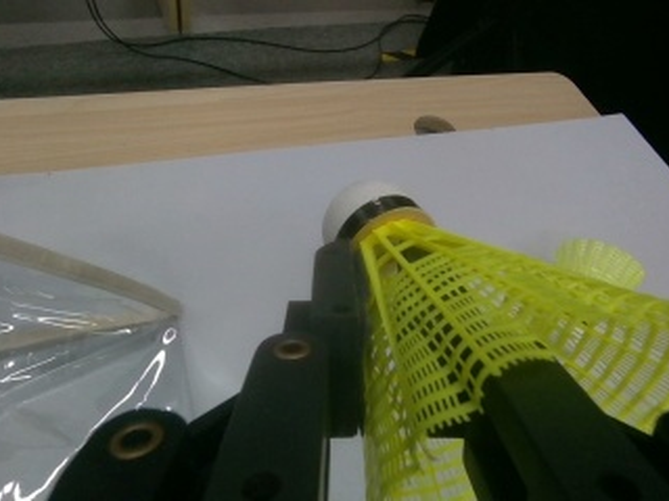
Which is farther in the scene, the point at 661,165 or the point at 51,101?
the point at 661,165

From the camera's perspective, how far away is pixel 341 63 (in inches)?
62.55

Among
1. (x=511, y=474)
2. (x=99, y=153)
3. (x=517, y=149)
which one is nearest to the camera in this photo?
(x=511, y=474)

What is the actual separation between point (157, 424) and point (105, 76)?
58.57 inches

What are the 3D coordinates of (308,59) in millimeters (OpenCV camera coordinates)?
(-91, -661, 1557)

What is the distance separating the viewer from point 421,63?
1.489 metres

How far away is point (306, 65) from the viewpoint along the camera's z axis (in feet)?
5.046

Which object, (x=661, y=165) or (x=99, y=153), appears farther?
(x=661, y=165)

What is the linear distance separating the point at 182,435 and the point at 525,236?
0.387m

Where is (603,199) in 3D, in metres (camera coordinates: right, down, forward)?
(0.266, -0.051, 0.448)

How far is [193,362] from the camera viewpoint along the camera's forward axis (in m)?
0.277

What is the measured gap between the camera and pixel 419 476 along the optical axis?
0.072 metres

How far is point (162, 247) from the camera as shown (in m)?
0.311

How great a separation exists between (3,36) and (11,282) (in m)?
1.408

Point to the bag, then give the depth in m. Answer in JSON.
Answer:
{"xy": [3, 345], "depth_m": 0.253}

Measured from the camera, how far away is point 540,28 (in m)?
1.341

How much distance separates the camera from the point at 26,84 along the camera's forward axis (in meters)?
1.213

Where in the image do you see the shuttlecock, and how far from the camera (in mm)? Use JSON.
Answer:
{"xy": [475, 314], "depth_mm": 79}

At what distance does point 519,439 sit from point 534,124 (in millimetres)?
498
